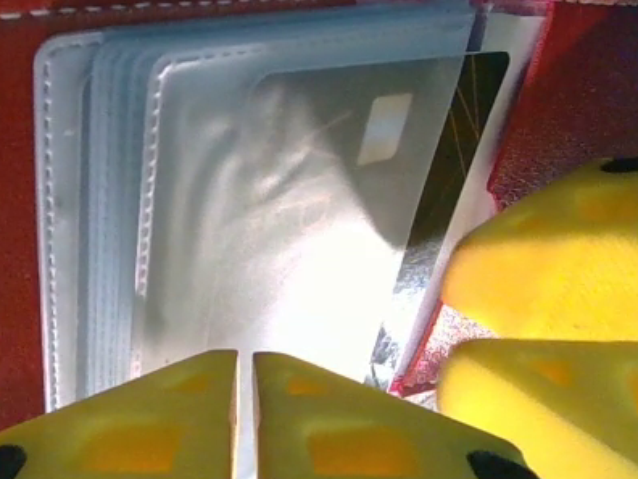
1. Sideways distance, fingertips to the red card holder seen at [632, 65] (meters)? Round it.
right by 0.08 meters
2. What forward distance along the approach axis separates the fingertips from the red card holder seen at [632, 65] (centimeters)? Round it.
6 centimeters
